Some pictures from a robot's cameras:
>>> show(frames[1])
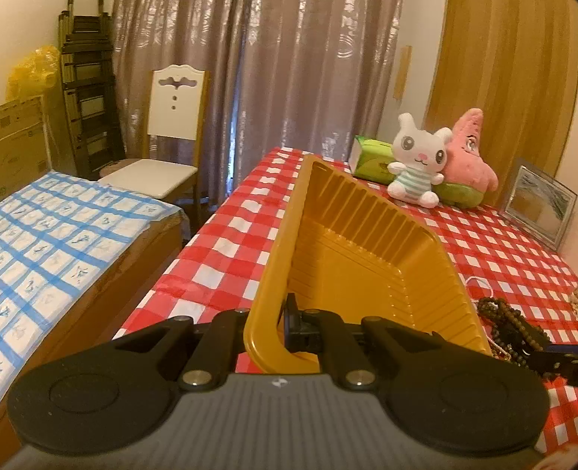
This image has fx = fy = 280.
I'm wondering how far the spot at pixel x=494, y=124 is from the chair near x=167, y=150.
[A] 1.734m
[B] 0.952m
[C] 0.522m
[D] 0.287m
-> [A]
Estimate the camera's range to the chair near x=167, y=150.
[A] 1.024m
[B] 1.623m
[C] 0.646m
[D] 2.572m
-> [B]
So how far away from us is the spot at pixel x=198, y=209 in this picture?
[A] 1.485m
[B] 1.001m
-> [A]
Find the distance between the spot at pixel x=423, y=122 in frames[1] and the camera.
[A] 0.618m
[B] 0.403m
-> [A]
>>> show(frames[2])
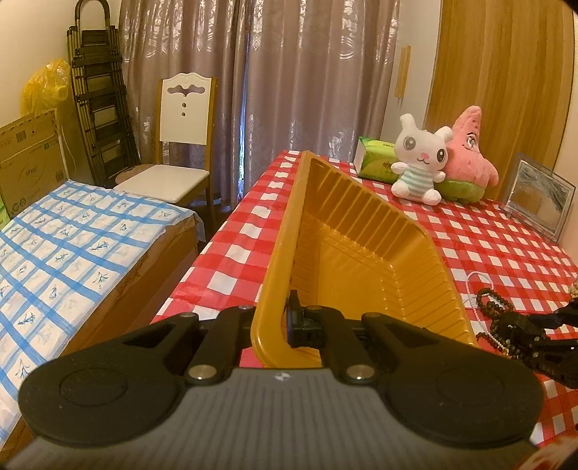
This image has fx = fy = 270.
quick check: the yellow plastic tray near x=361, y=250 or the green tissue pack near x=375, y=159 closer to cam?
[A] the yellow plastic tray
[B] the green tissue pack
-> [A]
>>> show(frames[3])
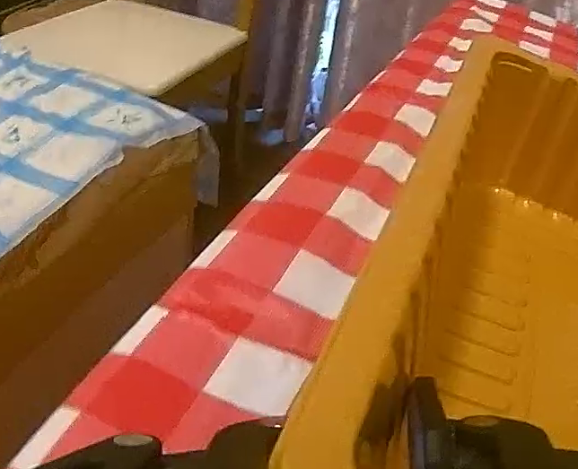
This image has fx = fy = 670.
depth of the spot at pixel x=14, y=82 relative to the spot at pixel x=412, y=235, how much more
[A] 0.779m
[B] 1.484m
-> [A]
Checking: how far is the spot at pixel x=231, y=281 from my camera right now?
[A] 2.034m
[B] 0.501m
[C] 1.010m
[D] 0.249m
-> [D]
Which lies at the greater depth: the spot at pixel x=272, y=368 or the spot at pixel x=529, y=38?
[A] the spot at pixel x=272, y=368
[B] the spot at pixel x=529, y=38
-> [B]
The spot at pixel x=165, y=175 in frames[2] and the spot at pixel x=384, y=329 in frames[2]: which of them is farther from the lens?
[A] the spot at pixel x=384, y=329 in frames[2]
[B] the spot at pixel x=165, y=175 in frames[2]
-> [B]
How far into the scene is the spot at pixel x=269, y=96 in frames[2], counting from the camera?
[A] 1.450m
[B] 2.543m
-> [A]
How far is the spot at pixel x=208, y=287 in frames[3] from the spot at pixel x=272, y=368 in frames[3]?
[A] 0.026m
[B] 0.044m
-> [B]
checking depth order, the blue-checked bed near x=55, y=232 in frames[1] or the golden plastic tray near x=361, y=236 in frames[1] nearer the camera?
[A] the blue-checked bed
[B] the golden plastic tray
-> [B]
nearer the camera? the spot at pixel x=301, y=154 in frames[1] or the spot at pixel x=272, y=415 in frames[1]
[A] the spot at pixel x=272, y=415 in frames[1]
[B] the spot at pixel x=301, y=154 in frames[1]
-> [A]
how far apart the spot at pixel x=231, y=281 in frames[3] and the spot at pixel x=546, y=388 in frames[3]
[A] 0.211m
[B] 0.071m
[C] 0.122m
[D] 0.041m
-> [C]
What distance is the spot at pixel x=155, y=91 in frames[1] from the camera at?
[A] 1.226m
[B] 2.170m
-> [A]
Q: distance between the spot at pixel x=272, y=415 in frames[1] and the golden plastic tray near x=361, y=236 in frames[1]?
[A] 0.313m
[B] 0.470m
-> [A]
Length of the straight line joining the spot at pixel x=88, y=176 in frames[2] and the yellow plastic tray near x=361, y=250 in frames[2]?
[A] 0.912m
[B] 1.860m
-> [B]
